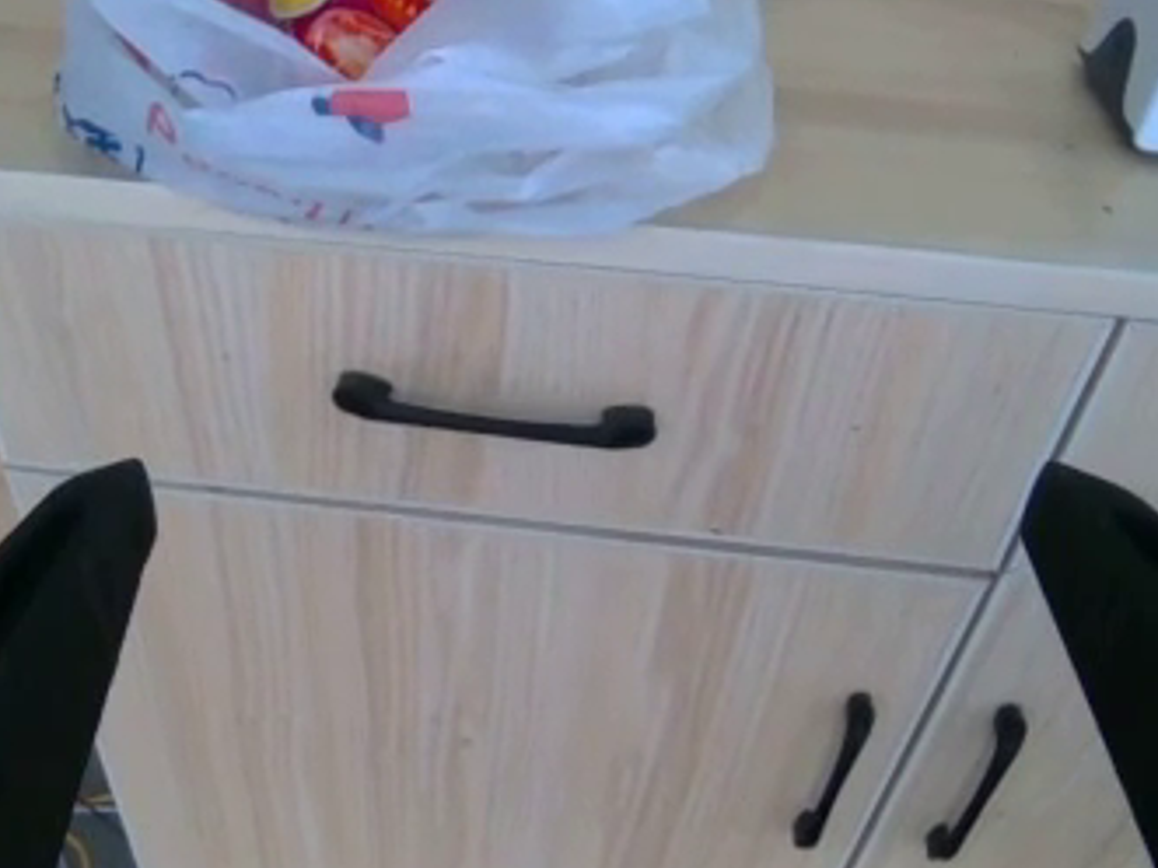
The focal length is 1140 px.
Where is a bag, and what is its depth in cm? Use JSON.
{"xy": [558, 106], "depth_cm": 36.2}
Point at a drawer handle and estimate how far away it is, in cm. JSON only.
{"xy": [620, 432], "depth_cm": 45.9}
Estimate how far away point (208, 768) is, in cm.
67.3
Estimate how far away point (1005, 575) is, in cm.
50.7
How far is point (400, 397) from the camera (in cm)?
47.1
